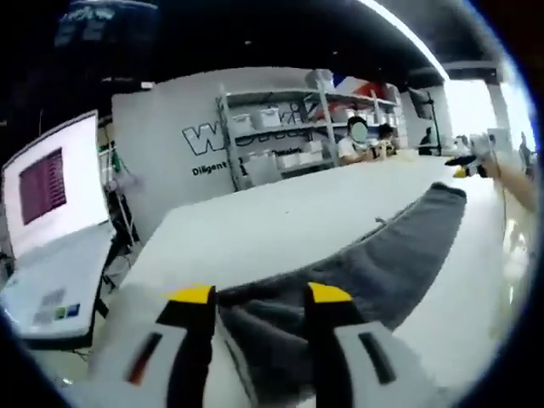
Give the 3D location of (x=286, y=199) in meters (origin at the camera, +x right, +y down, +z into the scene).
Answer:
(0.078, -0.018, 0.713)

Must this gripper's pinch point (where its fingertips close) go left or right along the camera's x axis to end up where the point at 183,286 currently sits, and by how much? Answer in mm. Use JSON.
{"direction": "left", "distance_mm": 152}

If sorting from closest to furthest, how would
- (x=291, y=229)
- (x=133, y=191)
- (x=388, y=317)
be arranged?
(x=388, y=317), (x=291, y=229), (x=133, y=191)

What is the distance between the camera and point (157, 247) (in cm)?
46.9

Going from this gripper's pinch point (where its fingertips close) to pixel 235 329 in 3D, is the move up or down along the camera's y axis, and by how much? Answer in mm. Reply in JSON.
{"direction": "down", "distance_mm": 85}

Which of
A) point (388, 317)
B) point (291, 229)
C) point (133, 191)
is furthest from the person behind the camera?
point (133, 191)

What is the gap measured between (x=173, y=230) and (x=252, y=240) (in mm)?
360

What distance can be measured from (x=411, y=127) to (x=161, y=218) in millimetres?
6530

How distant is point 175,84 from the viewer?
2.045 meters

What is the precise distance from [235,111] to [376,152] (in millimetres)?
2106

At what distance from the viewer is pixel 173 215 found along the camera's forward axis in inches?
33.33

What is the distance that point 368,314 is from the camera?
0.149m

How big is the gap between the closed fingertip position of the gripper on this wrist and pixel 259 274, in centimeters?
18.1

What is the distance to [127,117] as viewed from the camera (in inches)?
70.90

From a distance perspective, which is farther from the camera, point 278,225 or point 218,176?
point 218,176

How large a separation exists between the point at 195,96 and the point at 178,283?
110.67 inches

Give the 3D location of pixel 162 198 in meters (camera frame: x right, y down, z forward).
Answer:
(-1.541, -0.080, 2.313)

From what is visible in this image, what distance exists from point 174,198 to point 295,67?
10.641 ft

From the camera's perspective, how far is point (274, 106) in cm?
270.6

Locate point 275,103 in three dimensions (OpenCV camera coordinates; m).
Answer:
(0.143, -1.708, 2.692)

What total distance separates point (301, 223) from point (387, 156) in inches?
58.38

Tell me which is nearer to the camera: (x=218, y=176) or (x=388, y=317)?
(x=388, y=317)

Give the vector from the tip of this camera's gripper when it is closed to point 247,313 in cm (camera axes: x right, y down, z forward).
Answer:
(-2.0, 7.8, 5.6)

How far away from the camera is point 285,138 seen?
2.878m

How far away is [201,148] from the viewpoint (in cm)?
244.2

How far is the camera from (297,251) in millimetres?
338

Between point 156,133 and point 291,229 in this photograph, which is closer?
point 291,229
